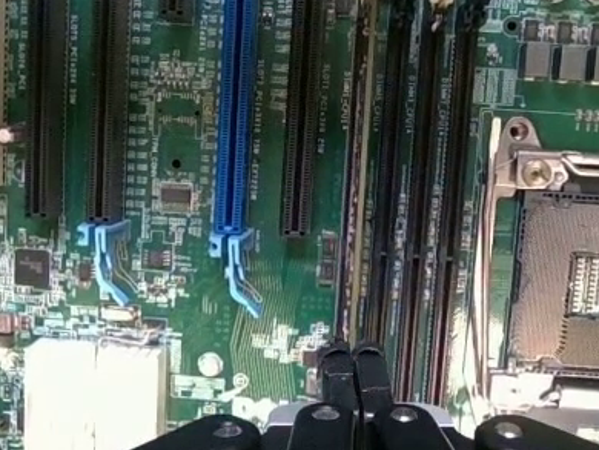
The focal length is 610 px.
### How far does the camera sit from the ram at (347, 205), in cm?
around 19.1 centimetres

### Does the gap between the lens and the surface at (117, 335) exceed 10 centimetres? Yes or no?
yes

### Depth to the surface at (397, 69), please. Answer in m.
around 0.183 metres

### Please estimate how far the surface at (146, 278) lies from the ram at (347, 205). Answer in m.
around 0.070 metres

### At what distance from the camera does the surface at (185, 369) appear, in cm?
around 20.4 centimetres

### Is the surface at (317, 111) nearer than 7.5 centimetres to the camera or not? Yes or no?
no

